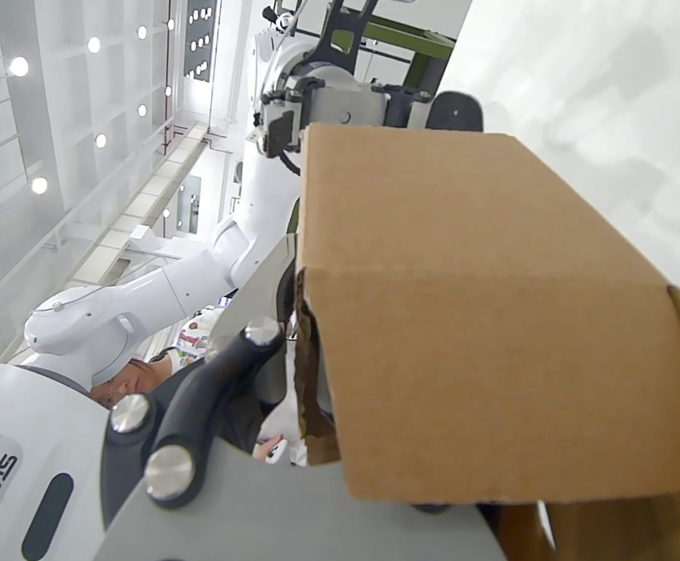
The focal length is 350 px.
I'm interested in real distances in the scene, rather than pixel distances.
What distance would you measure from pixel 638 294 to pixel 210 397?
0.089m

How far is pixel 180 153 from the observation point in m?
5.927

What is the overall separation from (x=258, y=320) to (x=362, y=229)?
0.108ft

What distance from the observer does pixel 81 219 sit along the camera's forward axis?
195.70 inches

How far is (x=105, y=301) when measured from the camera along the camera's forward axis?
49.4 centimetres

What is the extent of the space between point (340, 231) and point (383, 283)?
0.018 metres

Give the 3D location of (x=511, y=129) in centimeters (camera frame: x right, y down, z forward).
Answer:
(18.6, -16.3, 35.6)

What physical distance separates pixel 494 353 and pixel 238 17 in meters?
6.729

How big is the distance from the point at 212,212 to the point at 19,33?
3525 mm

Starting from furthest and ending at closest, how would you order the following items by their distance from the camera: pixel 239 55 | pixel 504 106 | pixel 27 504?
1. pixel 239 55
2. pixel 504 106
3. pixel 27 504

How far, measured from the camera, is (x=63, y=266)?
4783 mm

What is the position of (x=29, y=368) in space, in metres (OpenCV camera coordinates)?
(-0.375, 0.110, 0.397)

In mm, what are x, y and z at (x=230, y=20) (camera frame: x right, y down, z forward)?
(-1813, -4290, 4956)

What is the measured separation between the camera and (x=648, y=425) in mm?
60

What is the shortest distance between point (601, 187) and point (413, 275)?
27.3cm

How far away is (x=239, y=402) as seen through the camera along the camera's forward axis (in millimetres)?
76

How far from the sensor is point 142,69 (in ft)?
16.583

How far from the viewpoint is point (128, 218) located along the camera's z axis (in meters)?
5.487

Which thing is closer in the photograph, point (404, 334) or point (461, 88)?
point (404, 334)

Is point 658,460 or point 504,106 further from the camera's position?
point 504,106

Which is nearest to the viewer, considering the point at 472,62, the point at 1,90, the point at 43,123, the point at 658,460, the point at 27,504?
the point at 658,460

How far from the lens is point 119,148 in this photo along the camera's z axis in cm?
532.2

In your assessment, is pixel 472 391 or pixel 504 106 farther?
pixel 504 106
